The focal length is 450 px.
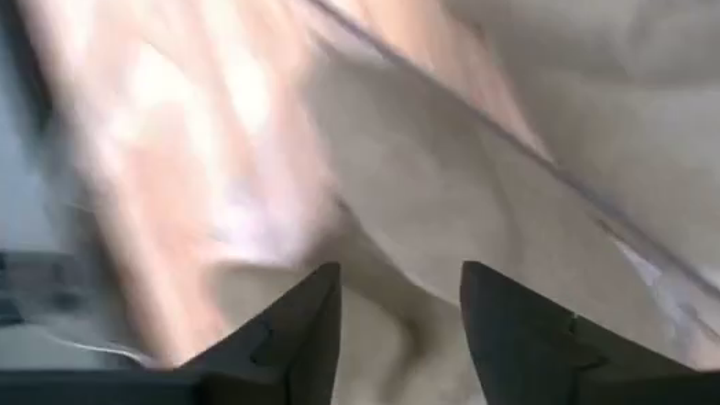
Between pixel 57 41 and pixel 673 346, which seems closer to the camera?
pixel 673 346

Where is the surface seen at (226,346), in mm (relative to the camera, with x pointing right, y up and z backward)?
(-20, -22, -67)

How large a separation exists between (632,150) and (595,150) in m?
0.015

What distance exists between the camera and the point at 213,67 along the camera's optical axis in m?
0.269

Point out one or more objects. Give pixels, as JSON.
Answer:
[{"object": "tan hat", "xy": [401, 190]}]

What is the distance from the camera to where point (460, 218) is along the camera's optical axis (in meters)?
0.190

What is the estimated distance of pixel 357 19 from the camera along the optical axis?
0.763ft

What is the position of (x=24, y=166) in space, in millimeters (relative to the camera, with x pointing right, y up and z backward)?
(-256, 27, -338)

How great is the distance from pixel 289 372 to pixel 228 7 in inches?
9.88

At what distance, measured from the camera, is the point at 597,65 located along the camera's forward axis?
196mm

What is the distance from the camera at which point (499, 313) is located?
81 millimetres

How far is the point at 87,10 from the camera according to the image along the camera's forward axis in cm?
30.0

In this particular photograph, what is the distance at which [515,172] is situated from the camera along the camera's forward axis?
19.5cm

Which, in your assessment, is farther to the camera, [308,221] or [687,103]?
[308,221]

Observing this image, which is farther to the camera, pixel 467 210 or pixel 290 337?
pixel 467 210

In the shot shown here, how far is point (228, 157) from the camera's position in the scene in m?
0.273

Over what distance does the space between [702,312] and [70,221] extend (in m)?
0.384

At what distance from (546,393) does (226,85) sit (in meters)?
0.249
